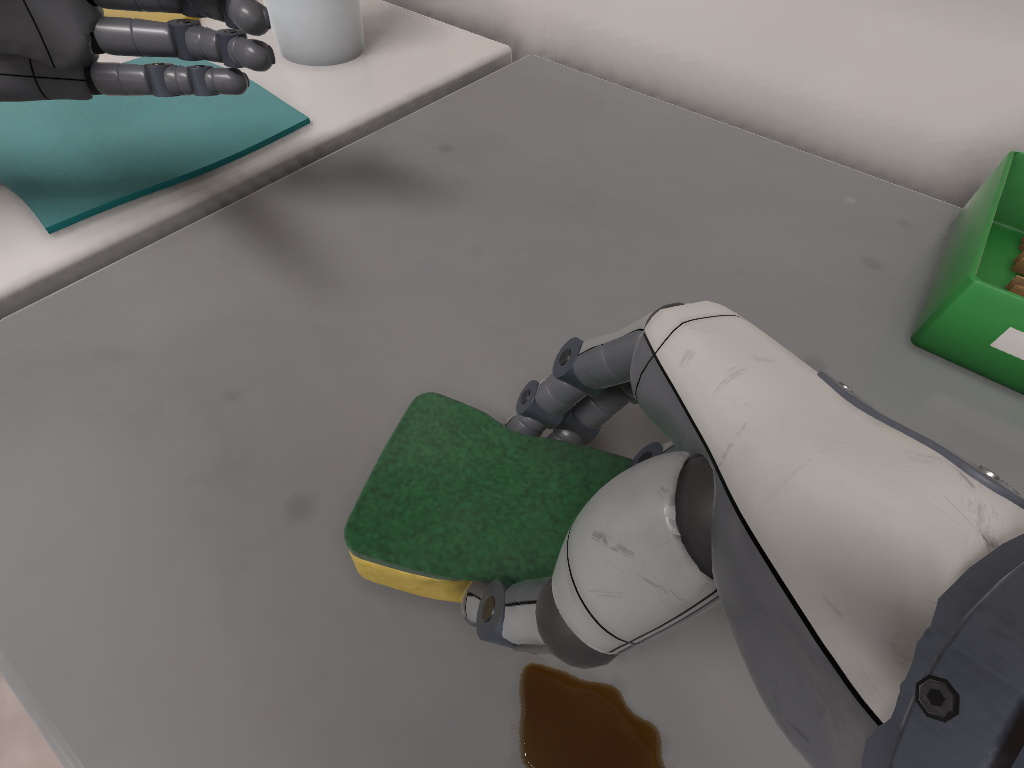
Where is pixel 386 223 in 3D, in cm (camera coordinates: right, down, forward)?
(-8.4, -10.7, 35.4)

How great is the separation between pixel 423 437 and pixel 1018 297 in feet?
0.973

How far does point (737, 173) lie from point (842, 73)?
0.367ft

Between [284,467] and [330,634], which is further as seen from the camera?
[284,467]

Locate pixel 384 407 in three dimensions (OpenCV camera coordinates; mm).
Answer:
(-63, 12, 263)

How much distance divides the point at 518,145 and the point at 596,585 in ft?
1.296

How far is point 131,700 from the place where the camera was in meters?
0.184

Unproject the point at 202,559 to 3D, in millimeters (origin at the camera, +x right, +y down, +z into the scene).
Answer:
(-125, 71, 214)

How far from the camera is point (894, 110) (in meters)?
0.407

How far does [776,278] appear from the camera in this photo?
13.31 inches

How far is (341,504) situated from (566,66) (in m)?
0.512

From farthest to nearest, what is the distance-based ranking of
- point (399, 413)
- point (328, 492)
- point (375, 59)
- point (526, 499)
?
point (375, 59) → point (399, 413) → point (328, 492) → point (526, 499)

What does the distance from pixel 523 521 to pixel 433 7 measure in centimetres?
64.4

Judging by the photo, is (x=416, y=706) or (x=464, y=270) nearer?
(x=416, y=706)

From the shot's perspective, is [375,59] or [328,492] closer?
[328,492]

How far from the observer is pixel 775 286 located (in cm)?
33.3

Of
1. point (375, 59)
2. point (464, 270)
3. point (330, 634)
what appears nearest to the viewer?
point (330, 634)

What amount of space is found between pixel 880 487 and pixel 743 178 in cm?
40.3

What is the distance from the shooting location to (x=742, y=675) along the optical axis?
197 millimetres

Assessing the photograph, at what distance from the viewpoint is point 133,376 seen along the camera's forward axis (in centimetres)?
26.8

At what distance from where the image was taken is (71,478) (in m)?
0.233

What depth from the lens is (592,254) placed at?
13.56 inches

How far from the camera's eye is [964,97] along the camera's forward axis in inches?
14.89
